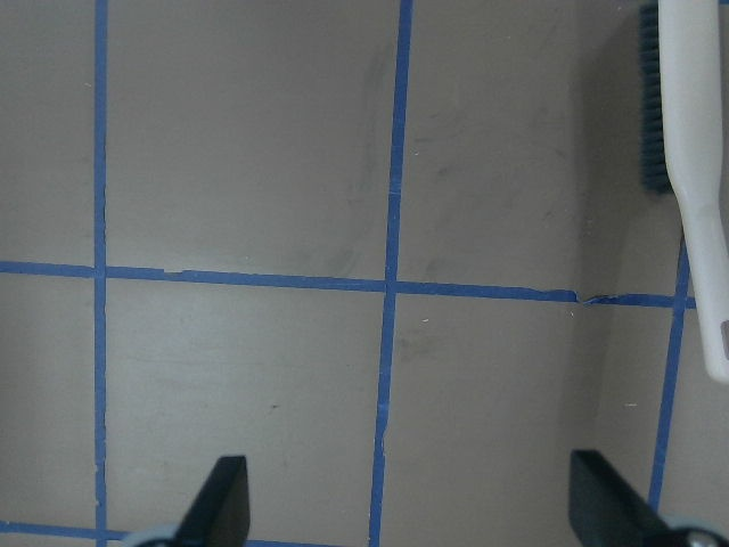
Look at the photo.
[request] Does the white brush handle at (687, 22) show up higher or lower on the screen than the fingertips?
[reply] higher
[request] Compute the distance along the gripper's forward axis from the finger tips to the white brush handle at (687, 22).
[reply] 21.3 cm
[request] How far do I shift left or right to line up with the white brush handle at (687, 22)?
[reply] right 20.5 cm
